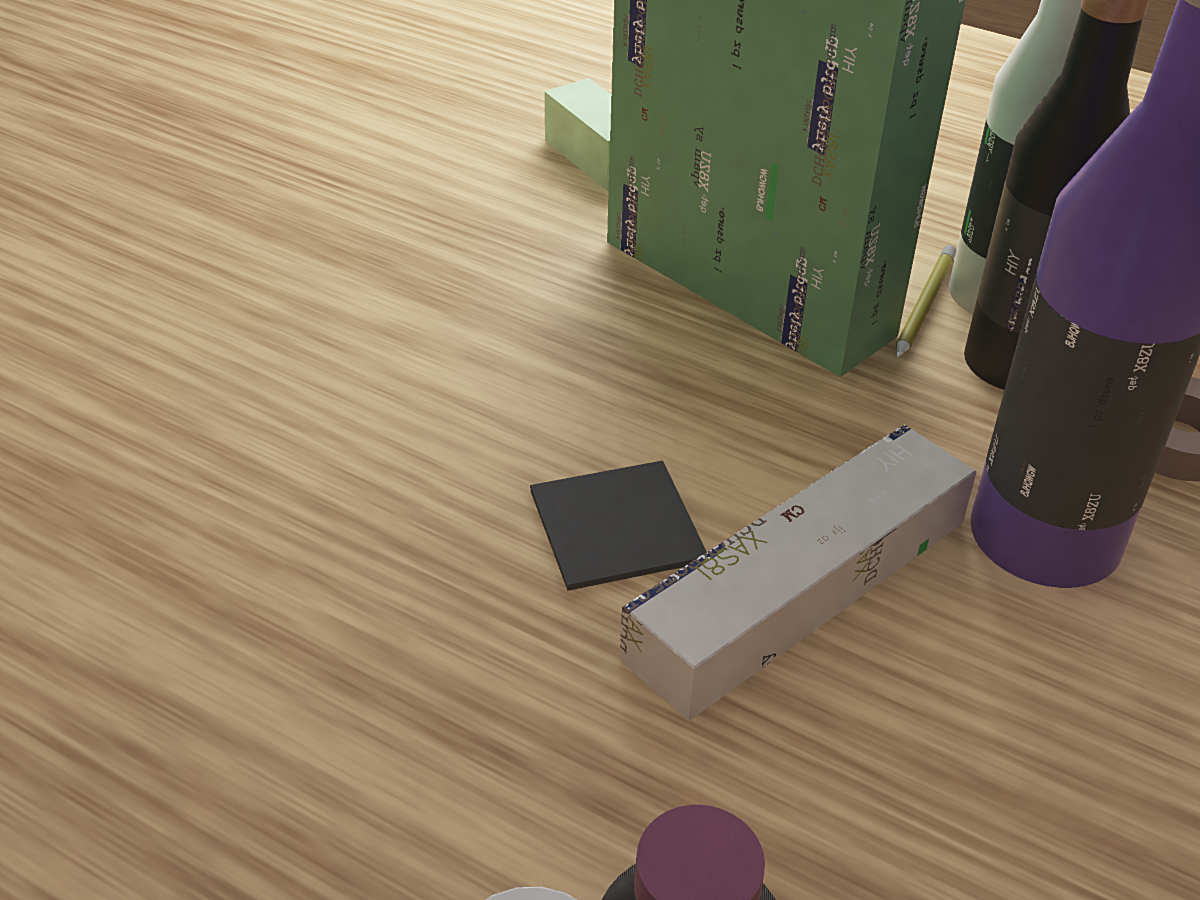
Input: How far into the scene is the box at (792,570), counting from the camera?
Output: Its depth is about 25.8 in.
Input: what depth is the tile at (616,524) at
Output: It's about 28.4 in away.
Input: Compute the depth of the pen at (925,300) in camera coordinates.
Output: Roughly 33.9 in.
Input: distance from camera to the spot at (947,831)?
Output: About 23.6 in.
